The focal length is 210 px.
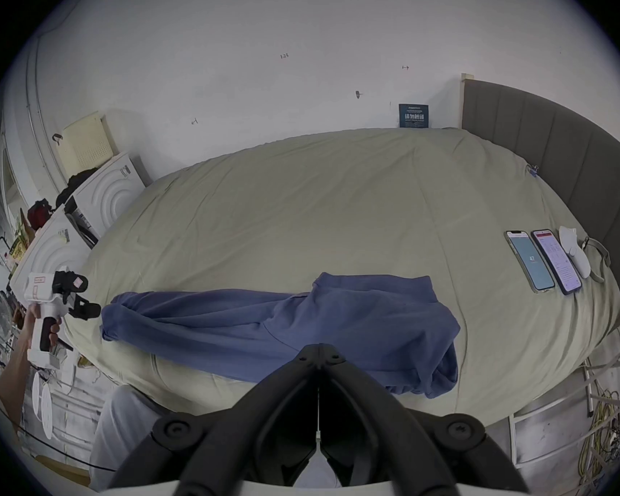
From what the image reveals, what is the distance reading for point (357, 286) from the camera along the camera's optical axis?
27.4cm

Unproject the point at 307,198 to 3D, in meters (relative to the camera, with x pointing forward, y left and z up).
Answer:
(0.479, 0.006, 0.117)

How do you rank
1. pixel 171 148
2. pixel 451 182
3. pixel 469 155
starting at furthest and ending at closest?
pixel 171 148, pixel 469 155, pixel 451 182

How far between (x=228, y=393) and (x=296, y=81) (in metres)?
1.254

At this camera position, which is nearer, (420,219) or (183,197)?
(420,219)

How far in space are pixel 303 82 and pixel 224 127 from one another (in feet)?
1.754

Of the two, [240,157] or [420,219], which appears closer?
[420,219]

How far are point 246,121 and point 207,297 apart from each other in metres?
1.112

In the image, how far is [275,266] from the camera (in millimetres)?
349

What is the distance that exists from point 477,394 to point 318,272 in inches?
11.46

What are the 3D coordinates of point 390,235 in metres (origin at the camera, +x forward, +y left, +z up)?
(0.348, -0.143, 0.024)

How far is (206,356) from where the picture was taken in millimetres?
242

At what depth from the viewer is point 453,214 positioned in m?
0.352

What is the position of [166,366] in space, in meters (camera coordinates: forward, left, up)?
(0.246, 0.241, -0.190)

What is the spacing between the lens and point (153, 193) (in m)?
0.920

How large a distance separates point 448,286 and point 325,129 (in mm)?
1074

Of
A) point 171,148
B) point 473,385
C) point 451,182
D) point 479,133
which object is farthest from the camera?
point 171,148

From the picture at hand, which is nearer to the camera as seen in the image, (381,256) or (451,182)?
(381,256)

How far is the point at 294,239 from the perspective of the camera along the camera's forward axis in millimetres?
387

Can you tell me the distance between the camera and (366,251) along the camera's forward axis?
1.096 ft

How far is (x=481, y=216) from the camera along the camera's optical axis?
33.3 centimetres

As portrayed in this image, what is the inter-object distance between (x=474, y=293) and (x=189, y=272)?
0.523 metres

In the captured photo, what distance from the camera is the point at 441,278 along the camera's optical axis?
0.874 ft
